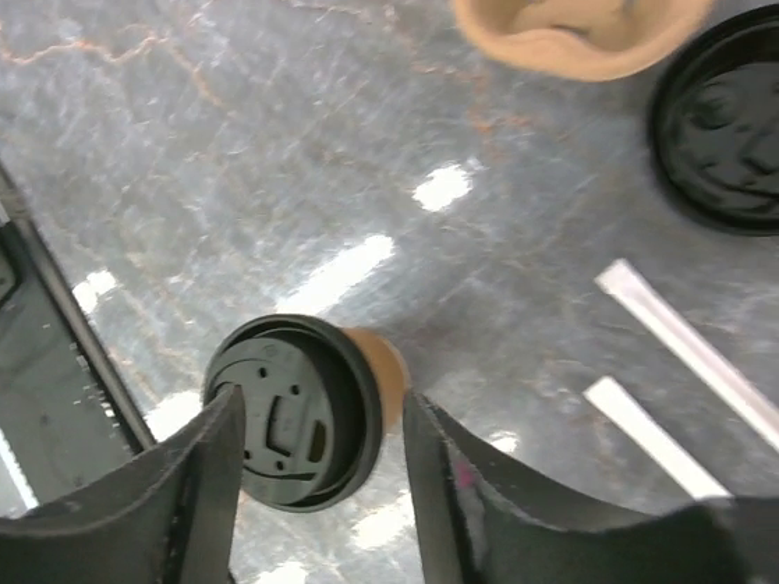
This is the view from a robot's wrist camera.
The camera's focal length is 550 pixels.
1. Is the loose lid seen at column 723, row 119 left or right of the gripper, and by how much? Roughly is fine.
It comes to 7 in to the right.
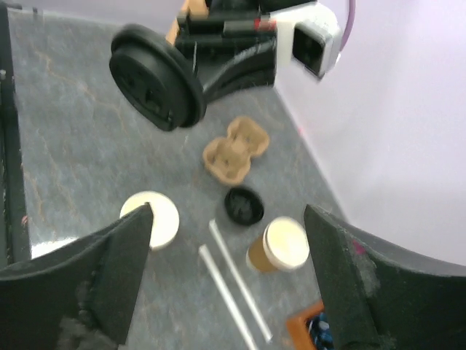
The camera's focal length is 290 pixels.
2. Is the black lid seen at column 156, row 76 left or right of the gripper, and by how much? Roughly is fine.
It comes to 2 in to the left.
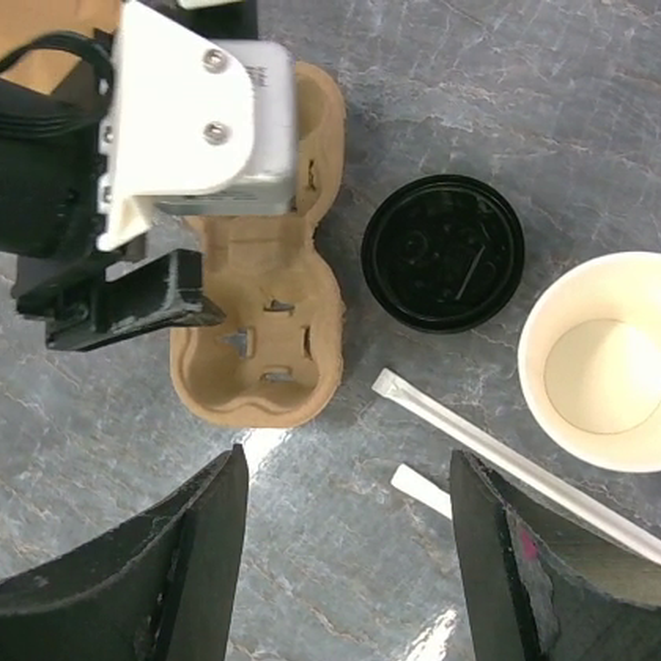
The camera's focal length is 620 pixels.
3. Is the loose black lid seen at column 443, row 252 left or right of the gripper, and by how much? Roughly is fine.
It comes to 2 in to the right.
